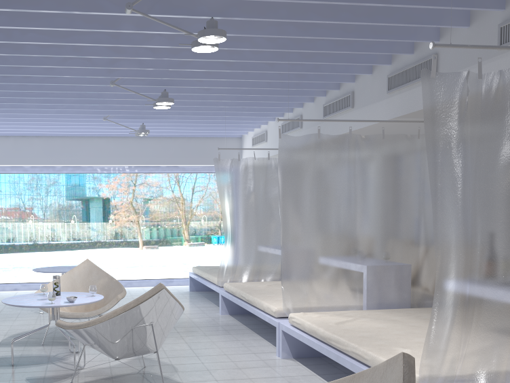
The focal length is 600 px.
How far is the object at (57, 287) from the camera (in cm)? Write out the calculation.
Edge pixels: (56, 275), (56, 296)
True size ≈ 17.9 cm
Apparent size = 296 − 275 = 21 px
Depth = focal length × true size ÷ apparent size = 600 × 17.9 ÷ 21 = 511.4 cm
